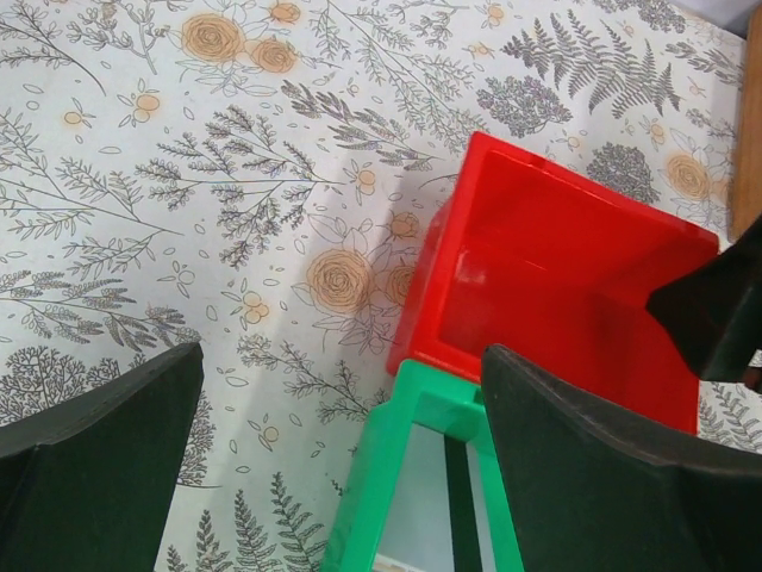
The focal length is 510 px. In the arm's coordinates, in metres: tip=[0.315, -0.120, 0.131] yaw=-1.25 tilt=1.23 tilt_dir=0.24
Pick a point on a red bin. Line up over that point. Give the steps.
Red bin: at (557, 268)
Spot straight below the gripper: (290, 408)
Error right in the image: about 0.162 m
Error up in the image: about 0.088 m
Image right, in the arm's axes = (cos(yaw), sin(yaw)) = (cos(-1.25), sin(-1.25)) = (0.315, -0.949)
Image up, in the arm's axes = (-sin(yaw), cos(yaw)) = (0.949, 0.315)
Move = error right * image right + error up * image up = 0.162 * (0.315, -0.949) + 0.088 * (0.949, 0.315) = (0.135, -0.126) m
New position = tip + move = (0.315, -0.120) + (0.135, -0.126) = (0.450, -0.246) m
Length of the move = sqrt(0.135^2 + (-0.126)^2) = 0.185 m
Lined up already (within 0.02 m)? 0.185 >= 0.02, so no
